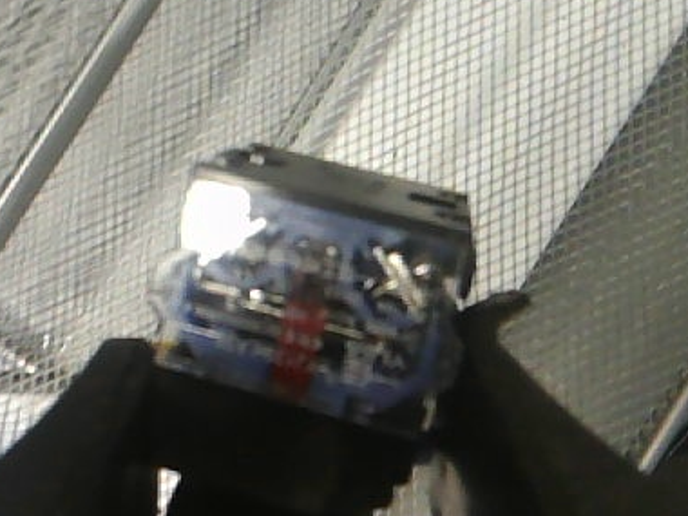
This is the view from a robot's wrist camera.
The point at (172, 399) appears at a camera distance of 10.9 centimetres.
From where the picture was taken, the point at (522, 449) is about 8.5 centimetres away.
The range from the camera to the point at (169, 299) is 10.9 centimetres.
Going straight from the point at (169, 299) to the point at (145, 279) covers 24.3 centimetres.
A string stretched from the point at (171, 267) to the point at (355, 391) would measure 2.8 centimetres.
